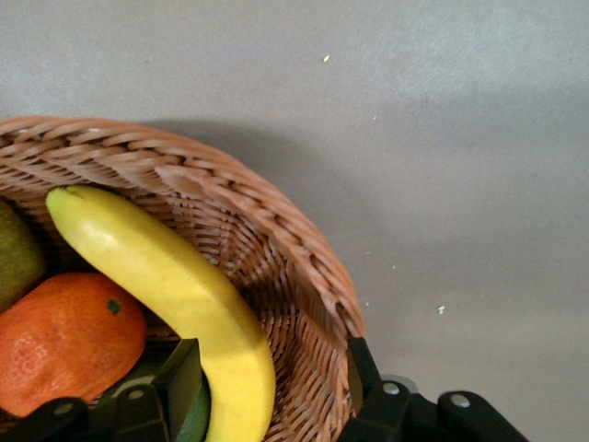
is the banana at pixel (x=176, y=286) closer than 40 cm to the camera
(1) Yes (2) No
1
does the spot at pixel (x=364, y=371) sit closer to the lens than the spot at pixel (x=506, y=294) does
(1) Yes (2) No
1
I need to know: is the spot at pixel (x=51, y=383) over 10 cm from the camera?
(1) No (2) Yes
2
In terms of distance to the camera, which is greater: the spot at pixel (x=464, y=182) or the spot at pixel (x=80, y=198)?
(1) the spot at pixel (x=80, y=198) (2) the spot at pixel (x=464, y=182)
2
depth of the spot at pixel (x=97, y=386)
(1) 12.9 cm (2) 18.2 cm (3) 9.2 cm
2
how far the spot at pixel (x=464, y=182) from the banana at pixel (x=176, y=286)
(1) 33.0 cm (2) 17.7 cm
2
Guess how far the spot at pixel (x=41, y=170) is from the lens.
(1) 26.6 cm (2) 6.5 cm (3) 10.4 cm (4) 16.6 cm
4
